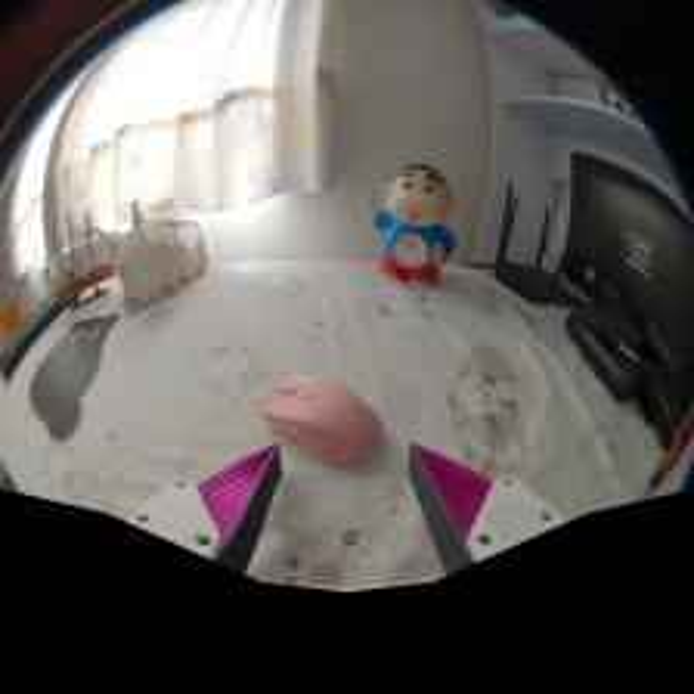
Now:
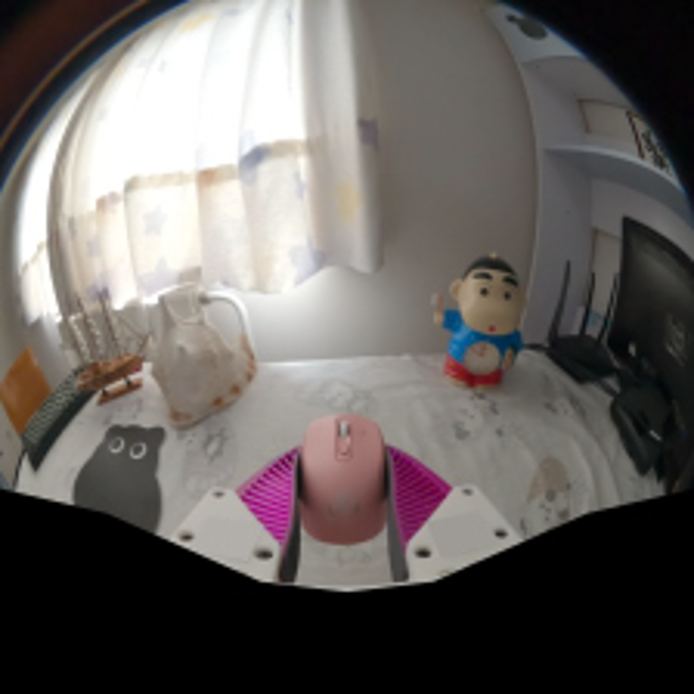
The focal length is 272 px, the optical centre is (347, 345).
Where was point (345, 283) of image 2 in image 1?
[299, 207]
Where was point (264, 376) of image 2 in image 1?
[213, 273]
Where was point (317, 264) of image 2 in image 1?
[274, 189]
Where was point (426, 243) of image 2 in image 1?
[376, 173]
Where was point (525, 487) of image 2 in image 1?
[453, 363]
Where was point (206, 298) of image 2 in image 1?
[174, 223]
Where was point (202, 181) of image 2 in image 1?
[181, 122]
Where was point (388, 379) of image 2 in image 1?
[322, 273]
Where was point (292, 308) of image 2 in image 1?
[250, 231]
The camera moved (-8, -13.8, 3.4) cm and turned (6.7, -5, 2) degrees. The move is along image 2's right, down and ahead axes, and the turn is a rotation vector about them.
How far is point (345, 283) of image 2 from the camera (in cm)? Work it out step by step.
Same point in image 1: (299, 207)
Lens distortion: too large to triangulate
Estimated depth ≈ 70.8 cm
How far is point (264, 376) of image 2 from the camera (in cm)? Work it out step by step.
Same point in image 1: (213, 273)
Lens distortion: too large to triangulate
Estimated depth ≈ 49.8 cm
